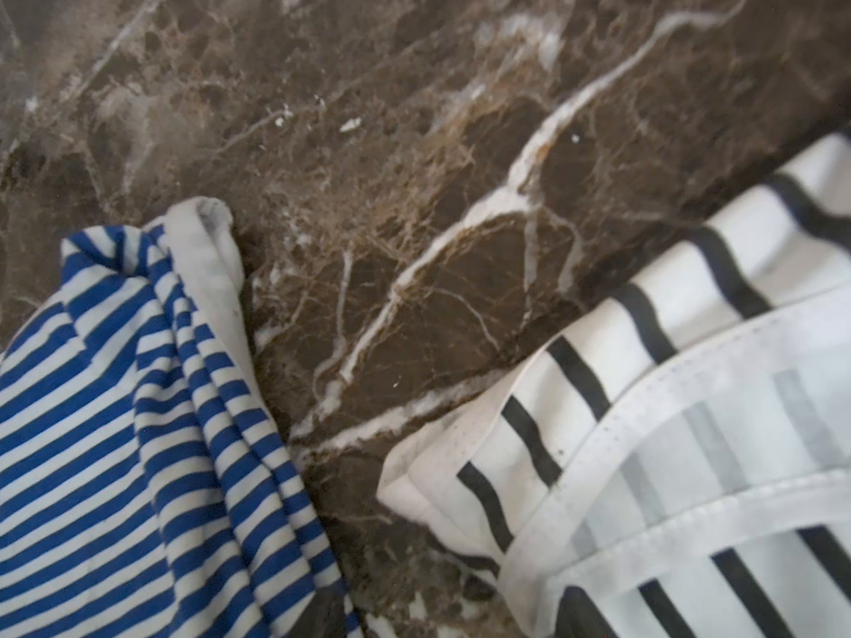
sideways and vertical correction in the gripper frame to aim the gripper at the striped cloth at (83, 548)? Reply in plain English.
Aligning the claw with the striped cloth at (83, 548) in the gripper's frame takes 12.5 centimetres left and 3.1 centimetres down.
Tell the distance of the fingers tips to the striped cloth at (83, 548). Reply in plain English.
The gap from the gripper tips to the striped cloth at (83, 548) is around 13.6 centimetres.
